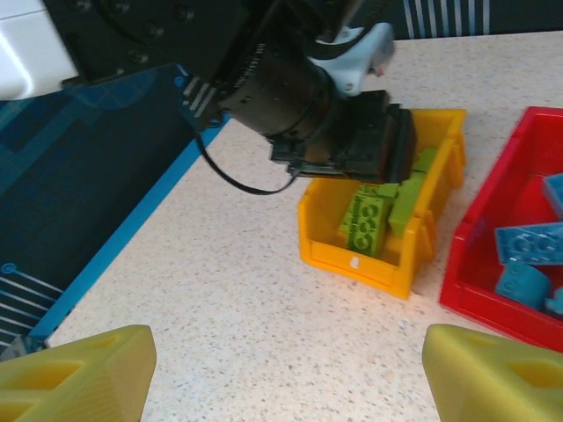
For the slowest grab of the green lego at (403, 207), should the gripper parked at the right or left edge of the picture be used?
Left
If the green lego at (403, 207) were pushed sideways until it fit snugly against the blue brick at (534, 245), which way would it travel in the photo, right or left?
Right
